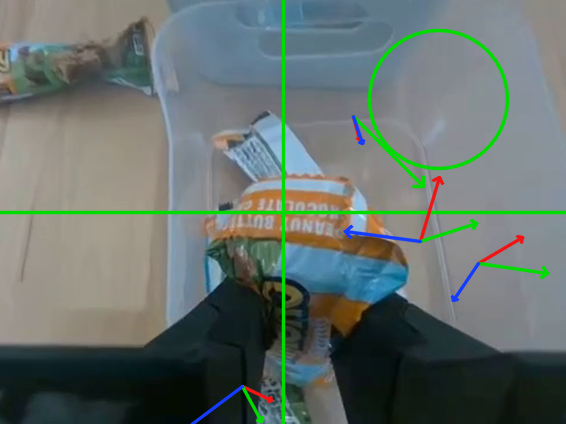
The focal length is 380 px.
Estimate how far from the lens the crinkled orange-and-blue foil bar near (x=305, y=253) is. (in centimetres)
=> It's 7.5 cm away.
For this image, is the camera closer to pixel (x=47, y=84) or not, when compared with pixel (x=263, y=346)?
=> no
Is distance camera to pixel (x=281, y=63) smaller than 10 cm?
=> no
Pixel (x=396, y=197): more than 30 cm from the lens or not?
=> no
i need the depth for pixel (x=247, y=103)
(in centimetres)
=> The depth is 21.9 cm.
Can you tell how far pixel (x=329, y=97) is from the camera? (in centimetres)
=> Around 22.1 cm.
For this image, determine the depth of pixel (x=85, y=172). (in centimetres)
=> That's 20.5 cm.
